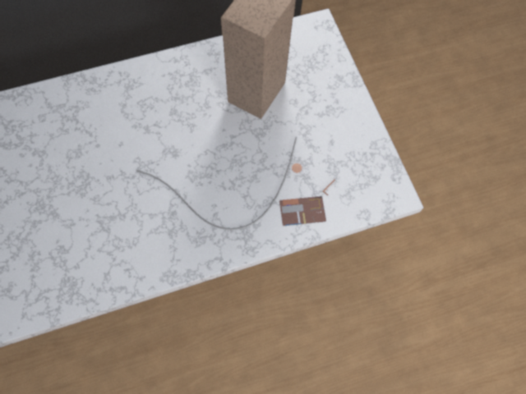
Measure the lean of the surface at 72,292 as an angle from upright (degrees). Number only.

90

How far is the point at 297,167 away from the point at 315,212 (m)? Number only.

0.10

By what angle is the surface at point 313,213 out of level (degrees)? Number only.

0

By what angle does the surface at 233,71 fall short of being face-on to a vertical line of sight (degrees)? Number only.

90

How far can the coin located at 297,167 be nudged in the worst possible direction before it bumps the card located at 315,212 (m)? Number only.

0.05

